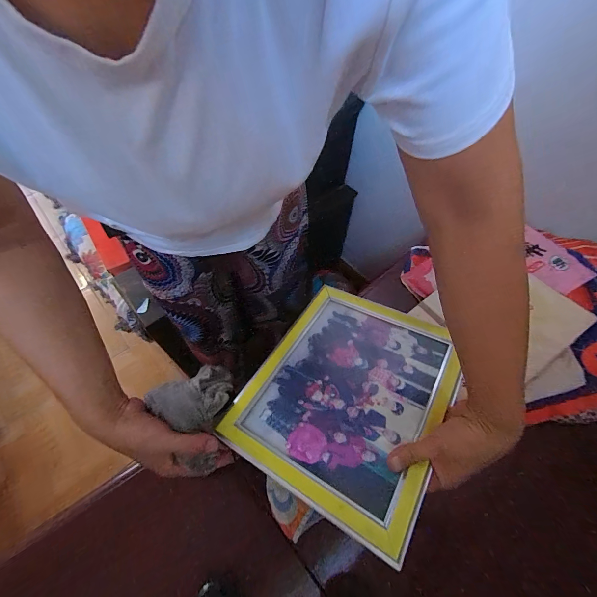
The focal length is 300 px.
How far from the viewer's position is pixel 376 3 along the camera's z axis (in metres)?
0.171

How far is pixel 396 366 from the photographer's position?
0.426 meters

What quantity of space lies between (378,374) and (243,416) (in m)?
0.191

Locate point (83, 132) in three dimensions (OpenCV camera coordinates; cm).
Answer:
(-14.0, -10.7, 19.7)

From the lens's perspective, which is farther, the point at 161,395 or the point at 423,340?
the point at 423,340

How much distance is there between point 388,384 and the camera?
409 mm

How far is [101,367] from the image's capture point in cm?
34.9

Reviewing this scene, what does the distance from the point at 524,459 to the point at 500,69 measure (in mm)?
728

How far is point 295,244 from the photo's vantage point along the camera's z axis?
633 millimetres

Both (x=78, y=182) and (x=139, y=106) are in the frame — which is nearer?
(x=139, y=106)

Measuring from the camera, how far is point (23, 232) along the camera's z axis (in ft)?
1.018

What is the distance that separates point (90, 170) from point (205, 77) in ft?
0.373

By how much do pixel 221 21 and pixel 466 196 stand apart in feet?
0.718

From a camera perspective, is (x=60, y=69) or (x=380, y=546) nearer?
(x=60, y=69)

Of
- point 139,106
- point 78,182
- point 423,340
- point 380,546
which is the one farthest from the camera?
point 423,340

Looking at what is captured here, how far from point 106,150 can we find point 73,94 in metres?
0.040

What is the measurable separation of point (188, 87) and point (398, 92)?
0.471 feet

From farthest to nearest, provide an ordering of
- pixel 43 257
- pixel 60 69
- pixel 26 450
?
pixel 26 450
pixel 43 257
pixel 60 69

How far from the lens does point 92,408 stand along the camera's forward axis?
12.87 inches

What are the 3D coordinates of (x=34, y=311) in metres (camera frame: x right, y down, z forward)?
(-0.273, 0.013, 0.315)

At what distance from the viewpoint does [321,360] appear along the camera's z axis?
445 mm

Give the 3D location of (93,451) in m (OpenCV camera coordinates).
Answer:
(-0.758, 0.566, 1.122)

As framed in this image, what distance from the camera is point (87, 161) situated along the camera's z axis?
221mm
